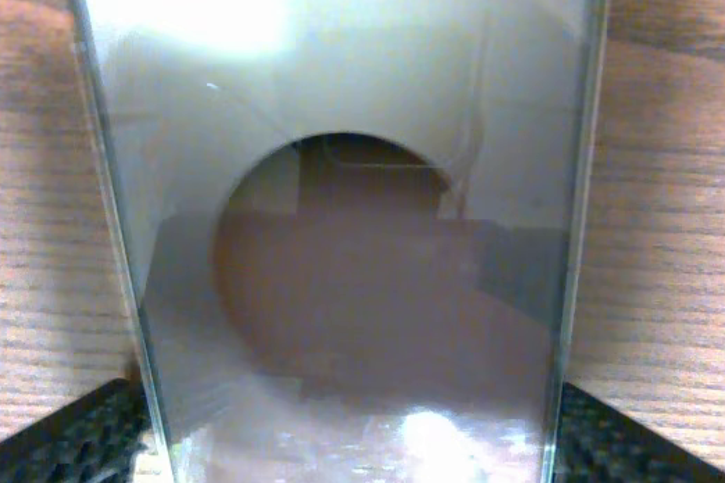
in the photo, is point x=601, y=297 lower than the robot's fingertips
no
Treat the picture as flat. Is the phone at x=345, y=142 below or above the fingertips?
above
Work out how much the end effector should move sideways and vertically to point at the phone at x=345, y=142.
1 millimeter to the right, 55 millimeters up
